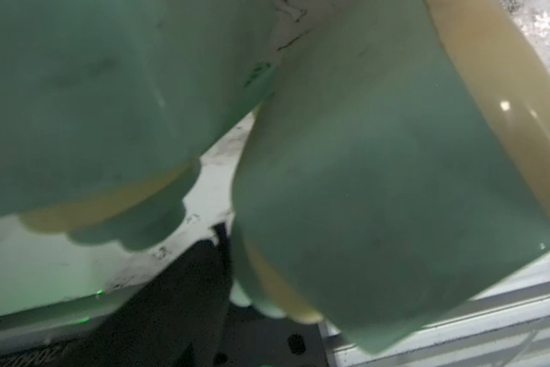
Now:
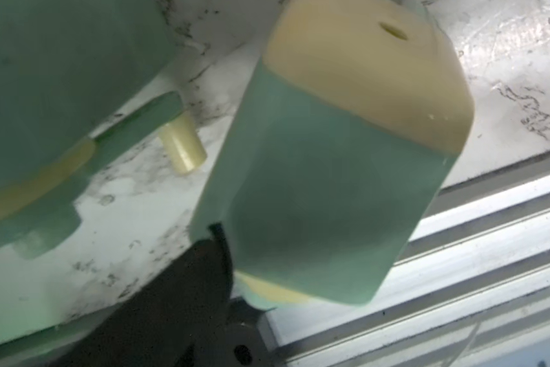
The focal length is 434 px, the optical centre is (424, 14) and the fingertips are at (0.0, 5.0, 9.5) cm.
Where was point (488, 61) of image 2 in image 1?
out of view
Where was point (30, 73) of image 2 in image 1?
[178, 40]
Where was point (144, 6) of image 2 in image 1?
out of view
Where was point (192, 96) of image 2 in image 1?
[278, 67]
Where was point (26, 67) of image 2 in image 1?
[176, 32]
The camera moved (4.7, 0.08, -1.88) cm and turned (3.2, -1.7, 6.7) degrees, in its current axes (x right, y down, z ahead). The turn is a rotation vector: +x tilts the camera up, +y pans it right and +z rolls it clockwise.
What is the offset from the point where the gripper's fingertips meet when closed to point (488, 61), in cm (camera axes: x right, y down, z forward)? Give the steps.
In image 1: out of view, so can't triangulate
Depth ≈ 18.4 cm
Right of the camera ≈ 2.7 cm
Down from the camera ≈ 1.8 cm
Offset = (right, down, depth) - fingertips = (2.7, 1.8, 18.4) - (0.0, 5.0, 9.5) = (2.7, -3.2, 8.9) cm
Between the fingers? no
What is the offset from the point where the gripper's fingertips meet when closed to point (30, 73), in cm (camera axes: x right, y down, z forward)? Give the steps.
In image 1: (178, 40)
Lens distortion: small
Without the rotation = (178, 40) rotated by (-3.2, 1.7, -6.7) degrees = (199, 91)
Parallax in x = 199 - 30 = 169 px
Pixels from centre = 199 - 424 = -225 px
Depth = (focal length · move right - pixels from centre · move ahead) / parallax = (434 · 4.7 - (-225) · (-1.88)) / 169 = (2039.8 - 423) / 169 = 1616.8 / 169 = 9.6 cm
Right of the camera = (x - centre x) · depth / focal length = (30 - 424) · 9.6 / 434 = -8.7 cm
Down from the camera = (y - centre y) · depth / focal length = (73 - 14) · 9.6 / 434 = 1.3 cm
Offset = (right, down, depth) - fingertips = (-8.7, 1.3, 9.6) - (0.0, 5.0, 9.5) = (-8.7, -3.7, 0.1) cm
Between the fingers? no
